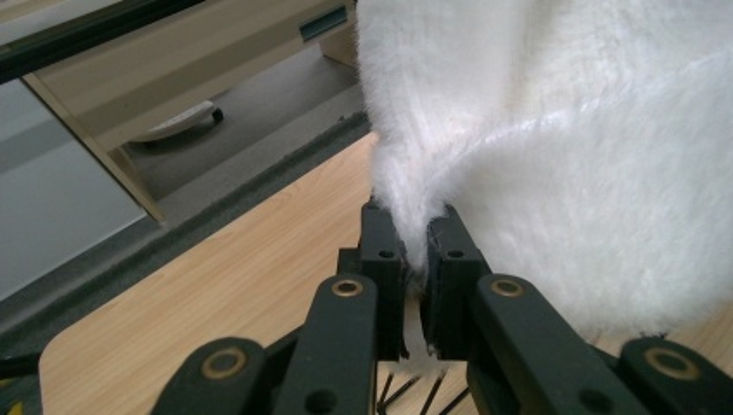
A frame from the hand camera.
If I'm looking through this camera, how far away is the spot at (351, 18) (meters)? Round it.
Roughly 1.49 meters.
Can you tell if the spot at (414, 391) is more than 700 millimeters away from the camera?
No.
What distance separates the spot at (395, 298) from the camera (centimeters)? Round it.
Roughly 8 centimeters.
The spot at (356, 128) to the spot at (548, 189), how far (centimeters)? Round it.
Roughly 148 centimeters.
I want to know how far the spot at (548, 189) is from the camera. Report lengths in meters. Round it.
Roughly 0.11 meters.
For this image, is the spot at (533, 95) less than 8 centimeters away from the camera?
No.
